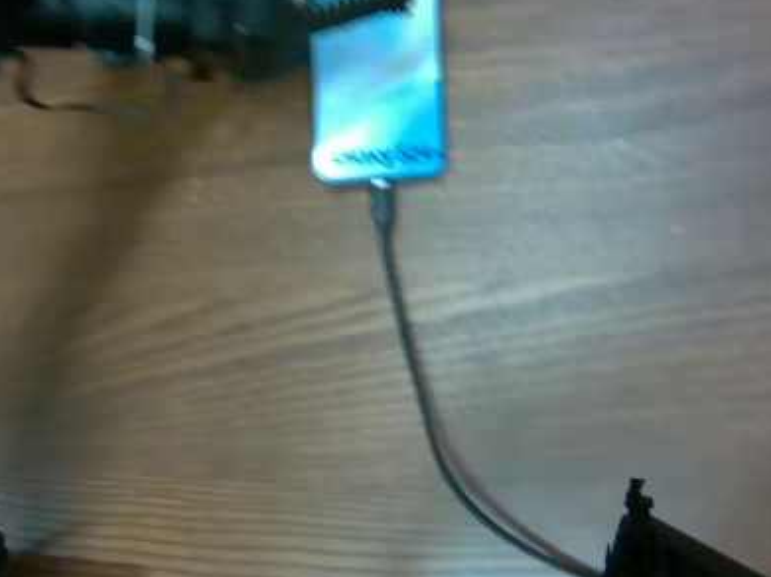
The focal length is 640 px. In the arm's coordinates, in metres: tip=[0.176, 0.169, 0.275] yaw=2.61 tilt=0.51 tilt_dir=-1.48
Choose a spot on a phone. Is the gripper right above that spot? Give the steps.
Phone: at (379, 103)
Spot straight below the gripper: (460, 360)
Offset right in the picture ~ -0.048 m
Offset up in the picture ~ 0.152 m
Picture right, in the arm's axes = (cos(yaw), sin(yaw)) = (cos(2.61), sin(2.61)) = (-0.862, 0.507)
Picture up, in the arm's axes = (-sin(yaw), cos(yaw)) = (-0.507, -0.862)
Move = offset right * picture right + offset up * picture up = -0.048 * (-0.862, 0.507) + 0.152 * (-0.507, -0.862) = (-0.036, -0.155) m
Goal = tip + move = (0.176, 0.169) + (-0.036, -0.155) = (0.140, 0.014) m
Distance to move = sqrt((-0.036)**2 + (-0.155)**2) = 0.159 m
Lined up (within 0.02 m)? 0.159 >= 0.02, so no
